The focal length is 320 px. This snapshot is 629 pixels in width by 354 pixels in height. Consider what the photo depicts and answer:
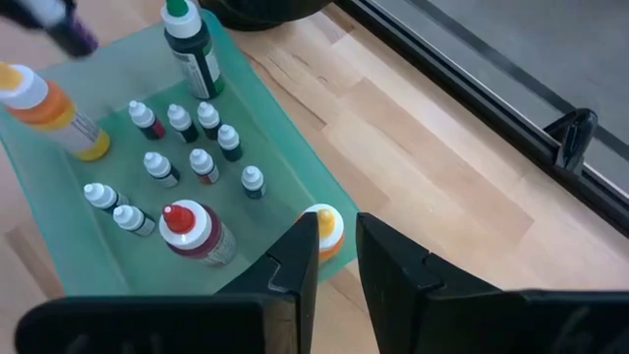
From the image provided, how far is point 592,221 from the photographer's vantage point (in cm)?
30.8

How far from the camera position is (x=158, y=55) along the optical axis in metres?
0.30

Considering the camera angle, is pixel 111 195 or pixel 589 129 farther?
pixel 589 129

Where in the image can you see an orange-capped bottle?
[324, 228]

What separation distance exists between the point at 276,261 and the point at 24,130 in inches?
11.41

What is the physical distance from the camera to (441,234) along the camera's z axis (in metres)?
0.29

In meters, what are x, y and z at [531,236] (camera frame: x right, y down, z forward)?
(0.205, 0.057, 0.299)

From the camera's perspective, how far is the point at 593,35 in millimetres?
1605

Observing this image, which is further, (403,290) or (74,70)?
(74,70)

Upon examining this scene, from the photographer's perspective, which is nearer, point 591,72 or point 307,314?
point 307,314

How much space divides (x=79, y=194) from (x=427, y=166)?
322 millimetres

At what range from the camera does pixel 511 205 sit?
0.31 m

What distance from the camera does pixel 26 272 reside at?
25.5 cm

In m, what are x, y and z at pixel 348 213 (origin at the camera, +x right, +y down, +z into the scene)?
(0.031, 0.034, 0.286)

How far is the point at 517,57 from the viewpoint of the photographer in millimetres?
1526

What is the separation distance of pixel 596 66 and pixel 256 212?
6.450 feet

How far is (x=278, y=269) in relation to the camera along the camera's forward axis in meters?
0.07

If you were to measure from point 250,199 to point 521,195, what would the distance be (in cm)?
26.3
